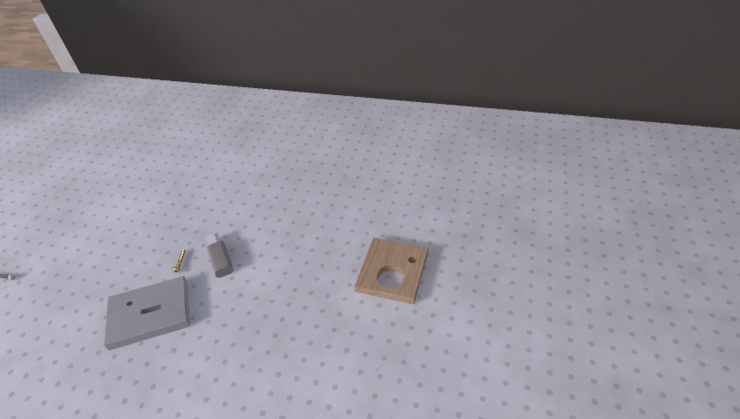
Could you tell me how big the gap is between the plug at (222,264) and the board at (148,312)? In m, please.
~0.026 m.
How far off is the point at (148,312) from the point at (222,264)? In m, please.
~0.074 m.
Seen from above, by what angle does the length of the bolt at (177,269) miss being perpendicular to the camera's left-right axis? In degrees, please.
~5 deg.
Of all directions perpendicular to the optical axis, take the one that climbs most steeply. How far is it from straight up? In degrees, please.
~45 deg.
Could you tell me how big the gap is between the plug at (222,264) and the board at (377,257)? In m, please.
~0.120 m.
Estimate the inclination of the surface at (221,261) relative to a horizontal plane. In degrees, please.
~1 deg.
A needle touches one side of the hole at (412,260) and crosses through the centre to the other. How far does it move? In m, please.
~0.008 m.
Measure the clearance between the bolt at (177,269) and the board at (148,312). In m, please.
~0.013 m.
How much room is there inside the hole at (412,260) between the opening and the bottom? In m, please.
~0.005 m.
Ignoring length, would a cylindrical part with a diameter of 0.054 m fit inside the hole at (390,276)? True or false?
False.
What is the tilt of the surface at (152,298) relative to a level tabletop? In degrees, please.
~0 deg.
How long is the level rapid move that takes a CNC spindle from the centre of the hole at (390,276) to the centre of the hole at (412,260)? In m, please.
~0.027 m.
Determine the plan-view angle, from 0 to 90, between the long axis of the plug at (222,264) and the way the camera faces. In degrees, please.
~22 deg.
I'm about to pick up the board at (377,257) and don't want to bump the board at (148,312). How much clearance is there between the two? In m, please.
~0.148 m.
